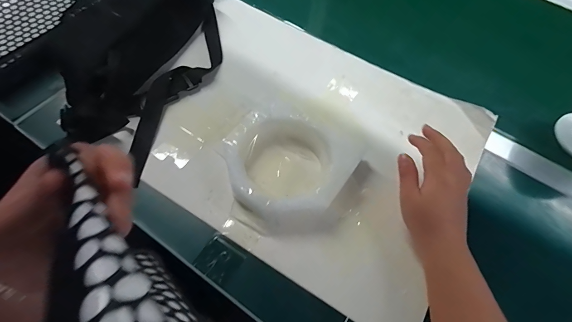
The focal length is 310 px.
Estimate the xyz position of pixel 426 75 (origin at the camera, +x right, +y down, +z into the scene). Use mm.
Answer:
(451, -275, 1006)

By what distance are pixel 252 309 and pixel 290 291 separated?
0.044 m

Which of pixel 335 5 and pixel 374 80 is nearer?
pixel 374 80

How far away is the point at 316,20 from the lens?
102.1 centimetres

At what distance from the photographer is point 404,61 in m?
1.018

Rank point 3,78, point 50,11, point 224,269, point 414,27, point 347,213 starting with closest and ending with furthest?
point 224,269 → point 347,213 → point 3,78 → point 50,11 → point 414,27

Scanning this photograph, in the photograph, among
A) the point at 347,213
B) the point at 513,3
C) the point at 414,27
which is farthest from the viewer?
the point at 414,27

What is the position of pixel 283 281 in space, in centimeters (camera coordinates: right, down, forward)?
(-0.2, 13.1, 34.1)

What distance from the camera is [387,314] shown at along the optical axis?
0.332 metres

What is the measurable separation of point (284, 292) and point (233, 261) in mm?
64

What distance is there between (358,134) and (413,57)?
70.9cm

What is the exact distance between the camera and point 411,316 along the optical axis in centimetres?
32.6

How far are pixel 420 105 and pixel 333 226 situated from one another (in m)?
0.236

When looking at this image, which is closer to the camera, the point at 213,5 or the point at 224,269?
the point at 224,269

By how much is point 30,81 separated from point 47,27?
0.295 feet

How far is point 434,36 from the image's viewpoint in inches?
37.21

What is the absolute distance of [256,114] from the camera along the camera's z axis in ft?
1.280

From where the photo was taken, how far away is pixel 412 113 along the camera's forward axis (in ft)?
1.512

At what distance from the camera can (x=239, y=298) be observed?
33.1cm

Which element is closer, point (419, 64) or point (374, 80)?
point (374, 80)

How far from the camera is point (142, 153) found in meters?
0.396

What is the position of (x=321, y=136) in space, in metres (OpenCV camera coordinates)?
(0.043, -0.030, 0.384)

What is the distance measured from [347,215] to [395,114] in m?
0.181
